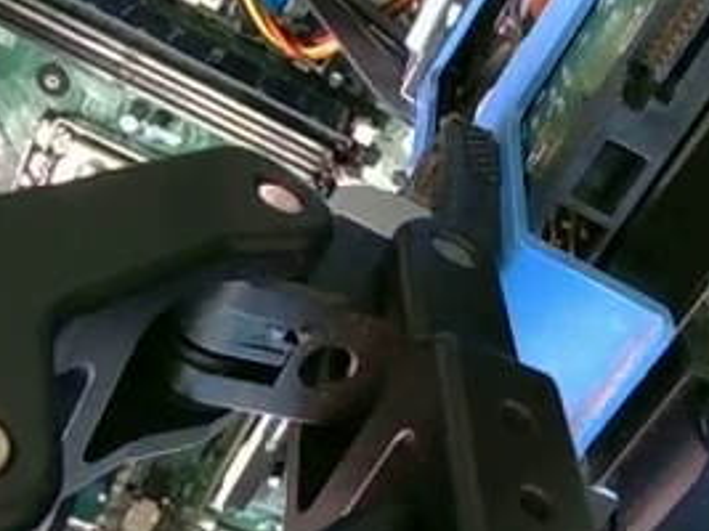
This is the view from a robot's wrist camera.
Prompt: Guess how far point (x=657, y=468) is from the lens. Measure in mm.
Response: 124 millimetres

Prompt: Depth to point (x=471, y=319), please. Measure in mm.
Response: 109 millimetres

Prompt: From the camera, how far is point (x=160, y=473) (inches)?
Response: 18.6 inches

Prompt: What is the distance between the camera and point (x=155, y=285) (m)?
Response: 0.096 metres

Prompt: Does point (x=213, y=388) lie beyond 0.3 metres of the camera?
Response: No

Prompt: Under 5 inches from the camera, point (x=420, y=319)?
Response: Yes

